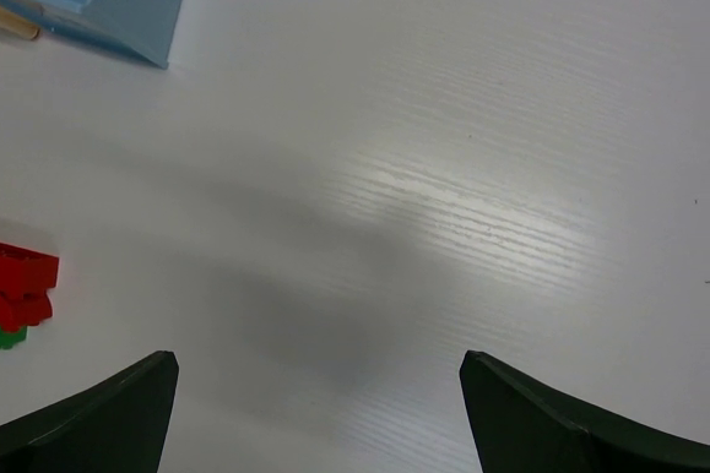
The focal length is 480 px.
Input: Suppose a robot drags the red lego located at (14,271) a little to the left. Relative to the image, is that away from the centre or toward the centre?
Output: away from the centre
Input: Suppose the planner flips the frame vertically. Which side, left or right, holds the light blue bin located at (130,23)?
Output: left
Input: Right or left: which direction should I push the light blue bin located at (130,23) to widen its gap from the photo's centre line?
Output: left
